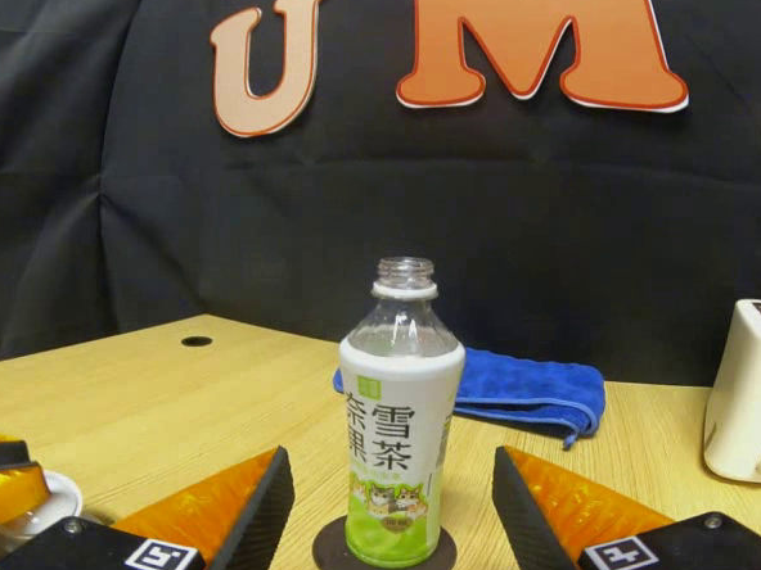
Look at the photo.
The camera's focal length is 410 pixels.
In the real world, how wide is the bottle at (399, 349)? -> roughly 43 millimeters
